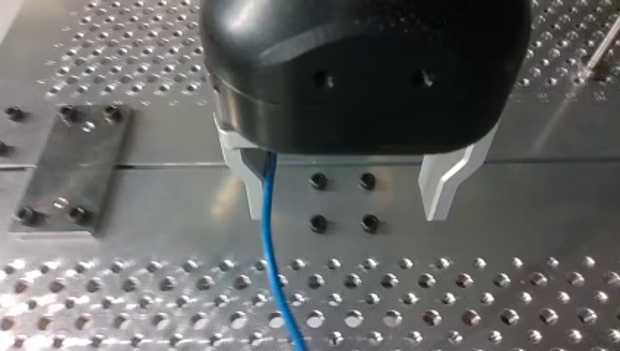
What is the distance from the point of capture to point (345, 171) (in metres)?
0.282

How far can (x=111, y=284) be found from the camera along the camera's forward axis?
0.244 m

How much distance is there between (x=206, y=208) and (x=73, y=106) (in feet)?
0.446

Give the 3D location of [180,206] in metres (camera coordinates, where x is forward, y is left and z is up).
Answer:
(0.270, 0.082, -0.011)

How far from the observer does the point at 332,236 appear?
258 millimetres

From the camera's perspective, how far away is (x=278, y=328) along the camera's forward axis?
22.9 centimetres

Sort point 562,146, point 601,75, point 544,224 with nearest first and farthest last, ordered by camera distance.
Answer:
point 544,224 < point 562,146 < point 601,75

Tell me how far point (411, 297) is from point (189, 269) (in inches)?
4.83

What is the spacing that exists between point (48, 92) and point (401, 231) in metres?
0.269

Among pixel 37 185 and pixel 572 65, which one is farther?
pixel 572 65

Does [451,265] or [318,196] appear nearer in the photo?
[451,265]

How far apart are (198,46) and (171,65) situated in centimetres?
2.7

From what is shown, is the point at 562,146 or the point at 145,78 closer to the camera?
the point at 562,146

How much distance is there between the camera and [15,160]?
0.291m

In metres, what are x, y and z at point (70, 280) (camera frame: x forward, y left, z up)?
(0.246, 0.134, -0.050)

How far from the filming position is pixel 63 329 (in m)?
0.231

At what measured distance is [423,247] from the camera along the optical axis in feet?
0.828

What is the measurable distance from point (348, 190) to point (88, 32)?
10.04 inches

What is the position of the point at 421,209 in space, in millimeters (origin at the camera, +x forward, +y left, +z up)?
(267, -64, -12)

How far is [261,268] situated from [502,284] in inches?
5.20

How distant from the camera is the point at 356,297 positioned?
0.237 meters

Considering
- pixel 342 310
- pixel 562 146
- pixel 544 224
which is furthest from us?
pixel 562 146

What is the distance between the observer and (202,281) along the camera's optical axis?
24.4 cm
